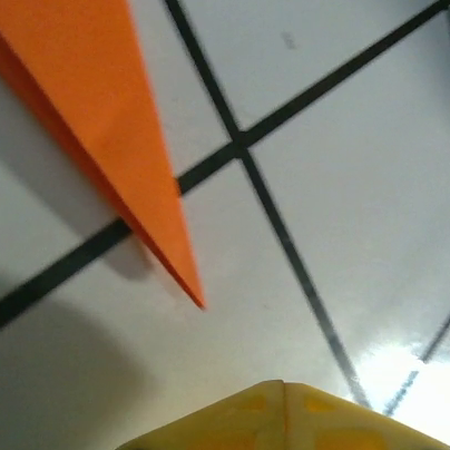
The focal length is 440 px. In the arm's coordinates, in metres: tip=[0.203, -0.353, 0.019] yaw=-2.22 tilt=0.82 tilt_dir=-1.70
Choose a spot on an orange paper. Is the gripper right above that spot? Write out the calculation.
Orange paper: at (56, 36)
Where the gripper would land: (246, 389)
Gap right in the image: about -0.040 m
Gap up in the image: about 0.069 m
Image right, in the arm's axes = (cos(yaw), sin(yaw)) = (cos(-2.22), sin(-2.22)) = (-0.605, -0.797)
Image up, in the arm's axes = (-sin(yaw), cos(yaw)) = (0.797, -0.605)
Move = gap right * image right + gap up * image up = -0.040 * (-0.605, -0.797) + 0.069 * (0.797, -0.605) = (0.079, -0.010) m
New position = tip + move = (0.203, -0.353) + (0.079, -0.010) = (0.282, -0.363) m
Length of the move = sqrt(0.079^2 + (-0.010)^2) = 0.080 m
Lined up (within 0.02 m)? 0.080 >= 0.02, so no
